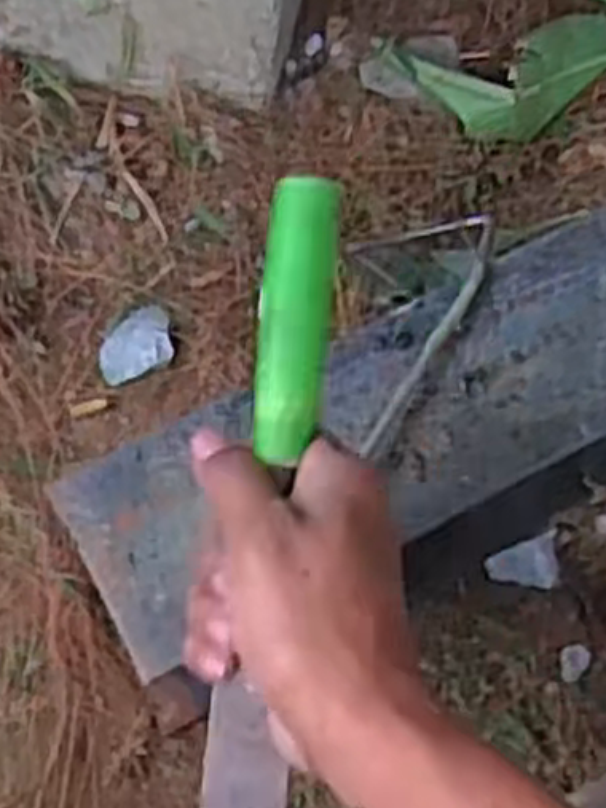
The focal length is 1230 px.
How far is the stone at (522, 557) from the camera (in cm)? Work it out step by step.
Edge pixels: (483, 564), (559, 564)
True size ≈ 4.5 cm
Apparent size = 559 − 483 = 76 px
Distance = focal length × true size / apparent size = 1230 × 4.5 / 76 = 72.8 cm
